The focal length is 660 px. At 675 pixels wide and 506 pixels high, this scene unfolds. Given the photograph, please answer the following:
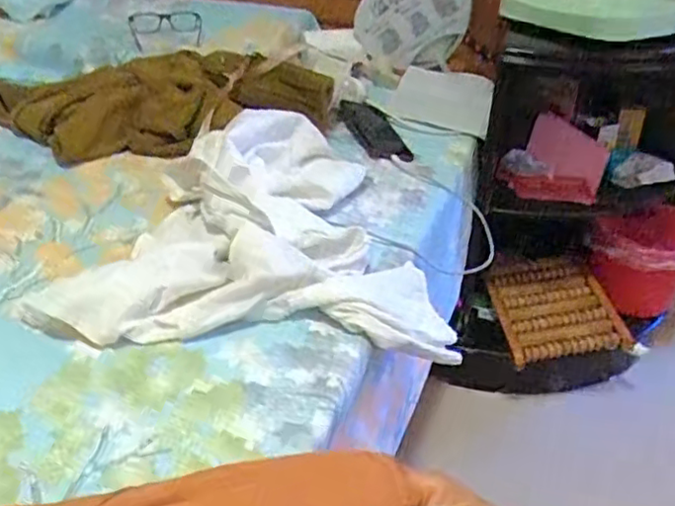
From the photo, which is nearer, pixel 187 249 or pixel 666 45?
pixel 187 249

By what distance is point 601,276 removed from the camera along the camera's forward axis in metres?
1.287

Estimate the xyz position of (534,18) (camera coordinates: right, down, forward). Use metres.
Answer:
(0.306, -0.365, 1.019)

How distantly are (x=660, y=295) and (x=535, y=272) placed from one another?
25.7 centimetres

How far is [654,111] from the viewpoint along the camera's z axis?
121.0cm

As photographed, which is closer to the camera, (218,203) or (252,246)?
(252,246)

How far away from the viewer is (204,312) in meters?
0.637

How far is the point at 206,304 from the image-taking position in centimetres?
63.8

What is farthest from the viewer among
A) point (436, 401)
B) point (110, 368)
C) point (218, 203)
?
point (436, 401)

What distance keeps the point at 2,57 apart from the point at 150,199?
1.808 feet

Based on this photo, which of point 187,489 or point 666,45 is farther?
point 666,45

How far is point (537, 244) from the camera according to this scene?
4.242 feet

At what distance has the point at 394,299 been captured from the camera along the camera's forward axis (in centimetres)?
70.6

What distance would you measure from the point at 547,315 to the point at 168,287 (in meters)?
0.825

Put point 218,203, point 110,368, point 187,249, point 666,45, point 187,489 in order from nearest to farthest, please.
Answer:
point 187,489 < point 110,368 < point 187,249 < point 218,203 < point 666,45

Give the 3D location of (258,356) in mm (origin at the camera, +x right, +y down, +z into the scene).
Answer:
(-76, 99, 630)

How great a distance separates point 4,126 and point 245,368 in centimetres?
64.7

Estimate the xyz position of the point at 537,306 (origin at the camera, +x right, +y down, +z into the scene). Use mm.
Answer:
(384, 104, 1261)

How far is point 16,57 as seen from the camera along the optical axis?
1173 mm

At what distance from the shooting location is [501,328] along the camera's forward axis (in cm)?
131.2

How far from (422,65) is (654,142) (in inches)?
19.30

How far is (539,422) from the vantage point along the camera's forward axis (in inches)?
54.23

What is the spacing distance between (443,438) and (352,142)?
668 millimetres
